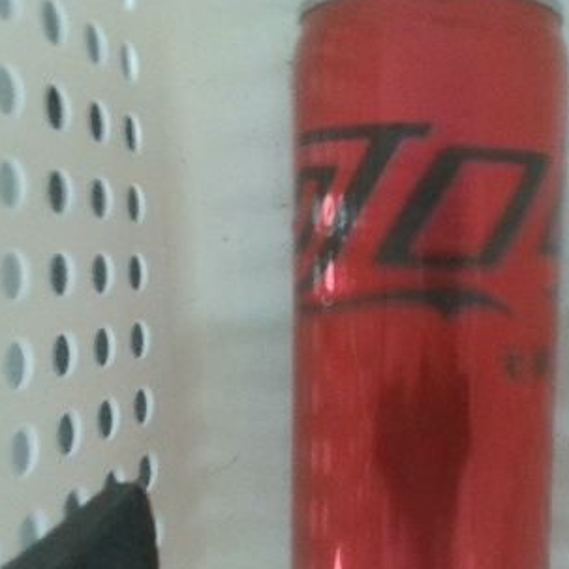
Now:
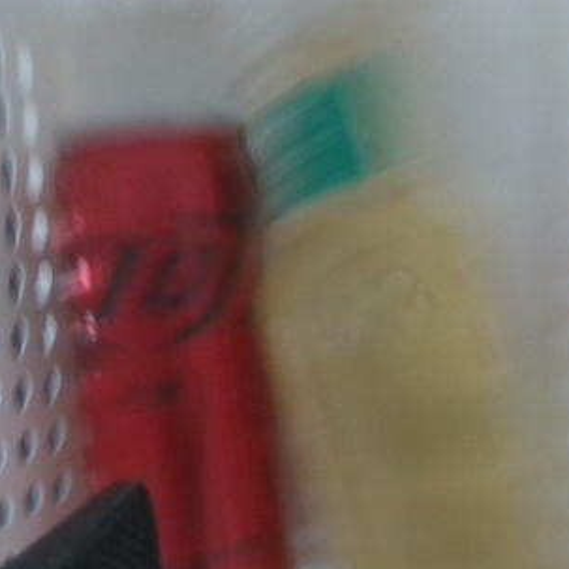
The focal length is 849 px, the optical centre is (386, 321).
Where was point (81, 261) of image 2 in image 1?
moved
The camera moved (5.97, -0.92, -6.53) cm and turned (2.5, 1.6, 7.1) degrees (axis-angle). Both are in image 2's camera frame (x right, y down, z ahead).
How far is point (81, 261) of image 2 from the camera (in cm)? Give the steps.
Match in image 1: it moved, so can't triangulate
Depth by eye ≈ 22.9 cm
